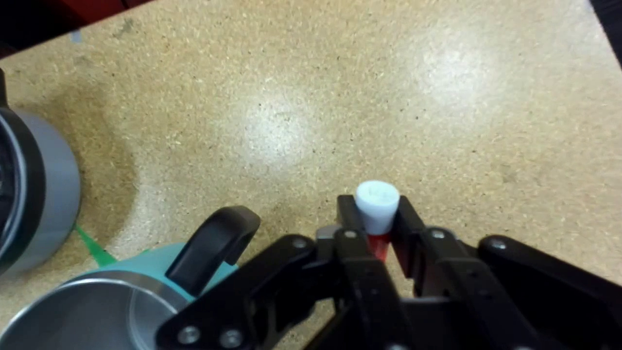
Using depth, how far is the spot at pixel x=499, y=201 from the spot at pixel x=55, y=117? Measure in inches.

12.8 in

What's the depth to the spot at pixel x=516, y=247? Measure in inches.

4.6 in

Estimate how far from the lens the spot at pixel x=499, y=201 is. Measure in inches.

10.0 in

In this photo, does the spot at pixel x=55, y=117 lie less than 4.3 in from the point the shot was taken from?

no

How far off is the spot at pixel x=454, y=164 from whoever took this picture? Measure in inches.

10.0 in

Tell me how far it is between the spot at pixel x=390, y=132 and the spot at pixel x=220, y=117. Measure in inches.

4.9 in

